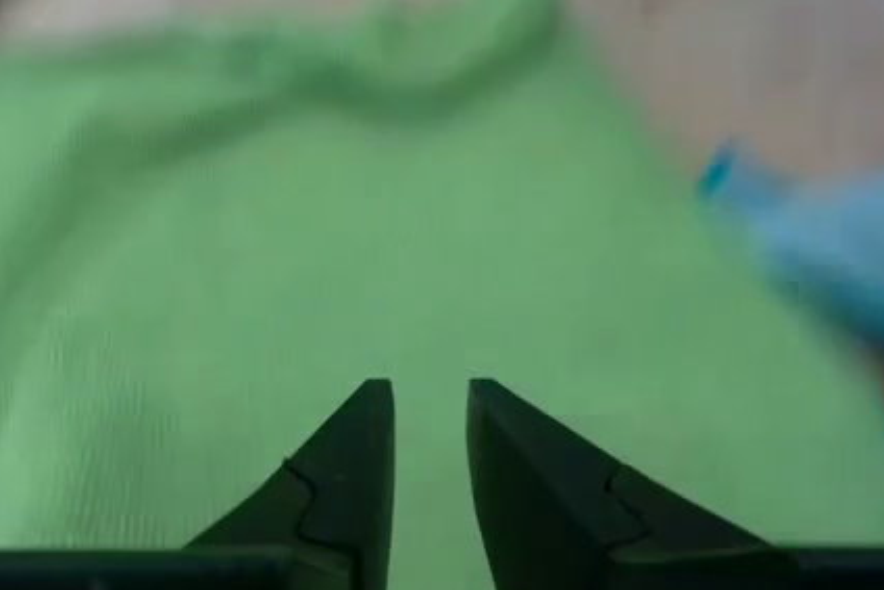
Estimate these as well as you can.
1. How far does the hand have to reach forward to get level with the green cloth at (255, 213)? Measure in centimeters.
About 14.4 centimeters along the axis.
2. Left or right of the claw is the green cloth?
left
